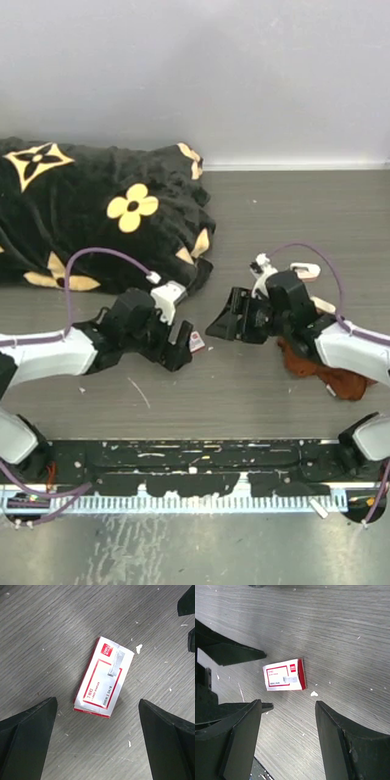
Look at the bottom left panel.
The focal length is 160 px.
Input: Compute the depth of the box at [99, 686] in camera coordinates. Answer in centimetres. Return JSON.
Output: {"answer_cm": 15.1}
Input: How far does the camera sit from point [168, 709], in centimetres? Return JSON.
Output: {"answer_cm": 18.8}
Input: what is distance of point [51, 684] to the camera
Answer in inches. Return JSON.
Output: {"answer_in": 5.9}
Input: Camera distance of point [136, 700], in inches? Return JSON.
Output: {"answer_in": 6.9}
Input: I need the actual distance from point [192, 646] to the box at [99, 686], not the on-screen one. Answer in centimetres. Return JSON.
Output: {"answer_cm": 8.4}
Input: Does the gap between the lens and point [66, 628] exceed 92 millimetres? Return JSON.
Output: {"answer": true}
